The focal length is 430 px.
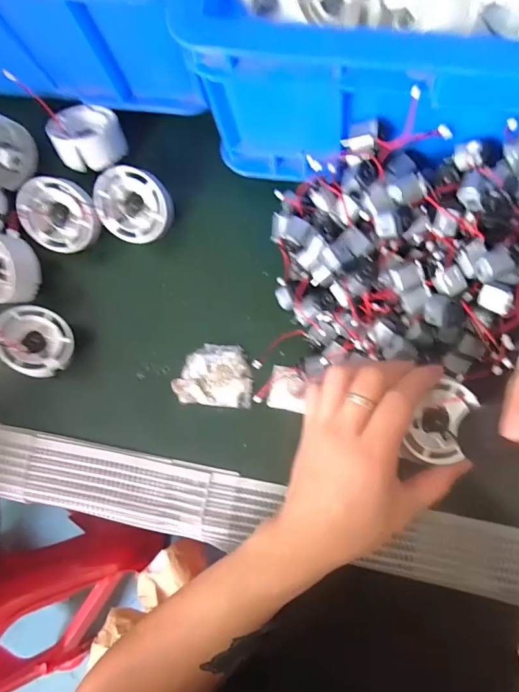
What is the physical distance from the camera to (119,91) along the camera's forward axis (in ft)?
1.299

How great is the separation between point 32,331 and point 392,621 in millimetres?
519

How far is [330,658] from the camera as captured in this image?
47.5 cm

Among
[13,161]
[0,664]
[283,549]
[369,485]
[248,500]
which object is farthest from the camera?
[0,664]

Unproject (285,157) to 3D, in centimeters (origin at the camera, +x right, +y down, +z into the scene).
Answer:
(2.3, -14.2, 36.2)

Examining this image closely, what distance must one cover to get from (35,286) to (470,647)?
0.600m

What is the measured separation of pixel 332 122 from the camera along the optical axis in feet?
1.036

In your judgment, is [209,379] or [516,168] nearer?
[516,168]

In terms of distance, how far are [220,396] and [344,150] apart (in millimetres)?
211

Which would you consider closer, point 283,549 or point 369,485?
point 369,485

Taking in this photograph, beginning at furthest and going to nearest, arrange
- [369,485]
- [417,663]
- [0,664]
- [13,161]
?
1. [0,664]
2. [417,663]
3. [13,161]
4. [369,485]

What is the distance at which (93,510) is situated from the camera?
38.2cm

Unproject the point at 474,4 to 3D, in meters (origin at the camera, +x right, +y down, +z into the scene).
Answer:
(0.120, -0.184, 0.259)

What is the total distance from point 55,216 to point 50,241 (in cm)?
2.0

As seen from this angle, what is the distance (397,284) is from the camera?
1.019ft

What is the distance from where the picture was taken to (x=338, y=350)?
35.1cm

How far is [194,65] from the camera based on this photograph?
292mm

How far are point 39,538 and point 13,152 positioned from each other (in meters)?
1.050

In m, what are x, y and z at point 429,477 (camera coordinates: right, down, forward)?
(0.109, 0.085, 0.254)

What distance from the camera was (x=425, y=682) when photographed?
17.41 inches

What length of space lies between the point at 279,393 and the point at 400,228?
0.158 meters

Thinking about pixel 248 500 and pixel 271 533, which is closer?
pixel 271 533

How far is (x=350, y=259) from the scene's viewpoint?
0.313 m
